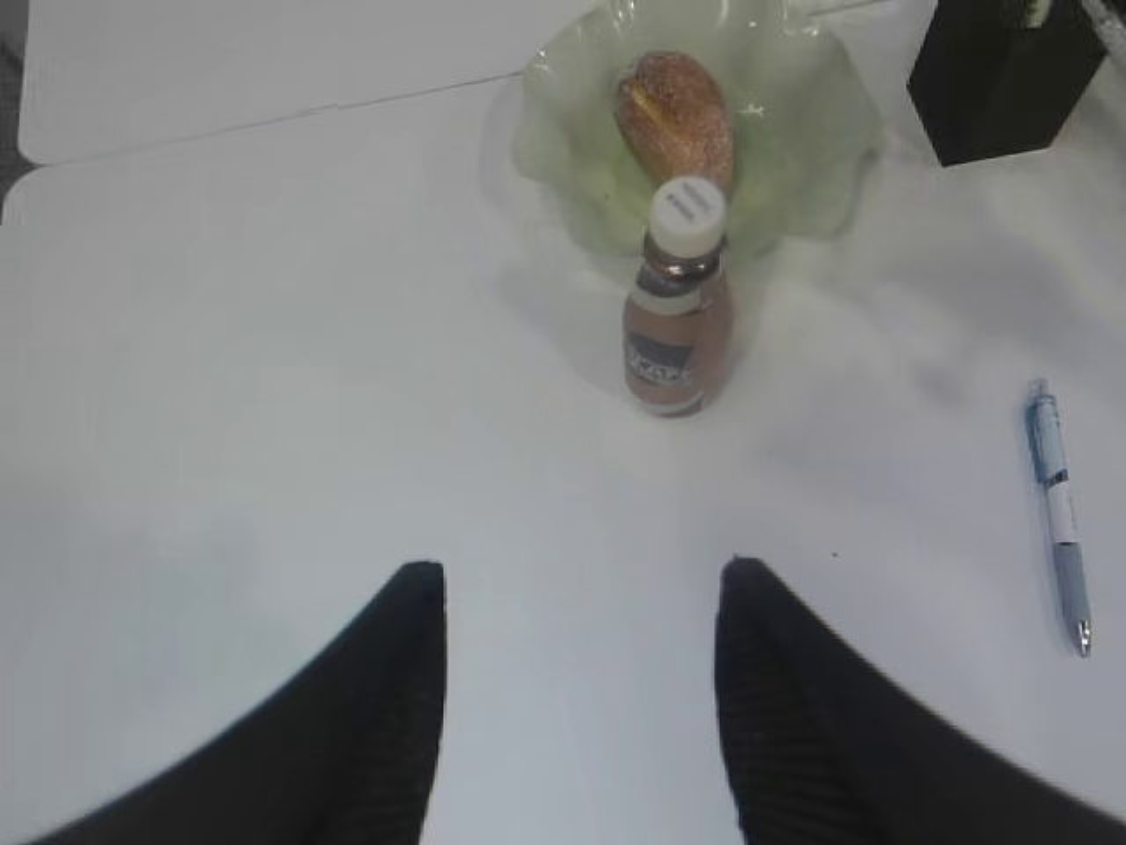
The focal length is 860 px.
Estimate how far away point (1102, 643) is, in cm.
43.3
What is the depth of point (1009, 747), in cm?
41.7
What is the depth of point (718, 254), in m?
0.381
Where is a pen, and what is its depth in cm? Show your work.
Position in the image: (1045, 435)
Opposite edges: (1037, 383), (1083, 655)
Size in pixels = sqrt((1083 - 1037)^2 + (655 - 383)^2) = 276 px
True size: about 14.8 cm
Distance from the camera = focal length * true size / size in pixels = 860 * 14.8 / 276 = 46.1 cm
